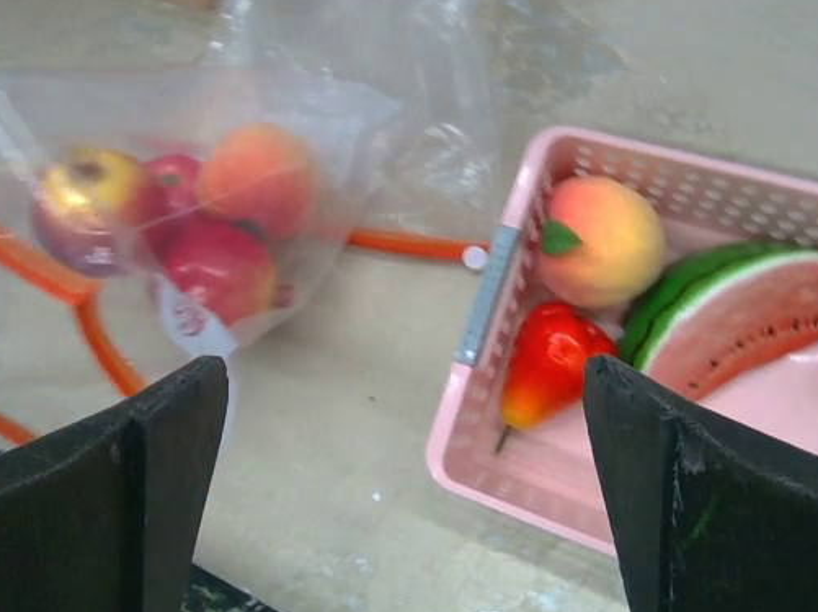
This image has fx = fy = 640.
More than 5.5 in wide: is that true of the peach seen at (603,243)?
no
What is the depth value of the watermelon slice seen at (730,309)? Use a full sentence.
The distance between the lens and the watermelon slice seen at (730,309) is 13.5 in.
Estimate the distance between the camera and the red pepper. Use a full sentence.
The z-distance from the camera to the red pepper is 14.2 in.
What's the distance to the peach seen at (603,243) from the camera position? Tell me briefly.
The peach seen at (603,243) sits 13.5 in from the camera.
